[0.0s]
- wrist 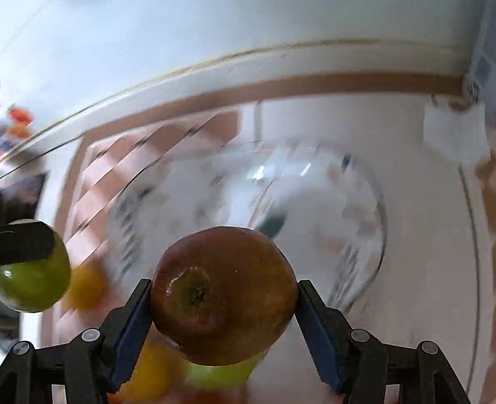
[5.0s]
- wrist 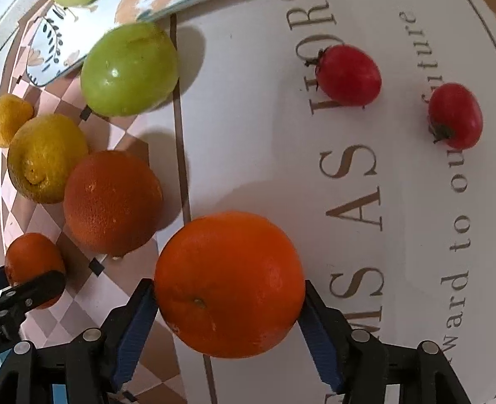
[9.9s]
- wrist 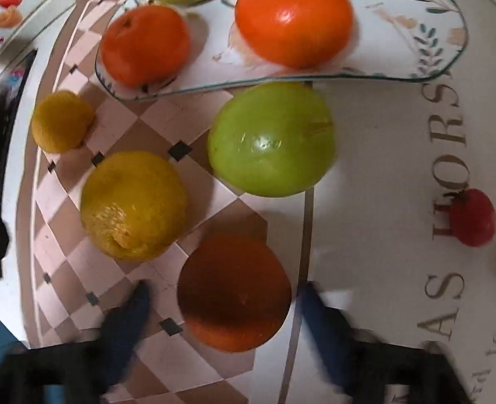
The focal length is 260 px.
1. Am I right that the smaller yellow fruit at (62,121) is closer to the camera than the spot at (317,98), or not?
No
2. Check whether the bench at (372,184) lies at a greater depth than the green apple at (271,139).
Yes
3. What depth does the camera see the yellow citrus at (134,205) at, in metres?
0.109
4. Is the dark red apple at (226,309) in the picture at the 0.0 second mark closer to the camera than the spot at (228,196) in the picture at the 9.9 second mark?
Yes
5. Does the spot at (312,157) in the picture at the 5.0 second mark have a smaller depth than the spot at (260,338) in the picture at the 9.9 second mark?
No
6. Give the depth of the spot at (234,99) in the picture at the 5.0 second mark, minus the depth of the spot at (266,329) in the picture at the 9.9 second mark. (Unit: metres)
0.035
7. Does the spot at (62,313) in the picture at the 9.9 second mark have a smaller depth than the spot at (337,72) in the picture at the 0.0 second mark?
Yes
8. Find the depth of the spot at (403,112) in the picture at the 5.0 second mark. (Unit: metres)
0.109
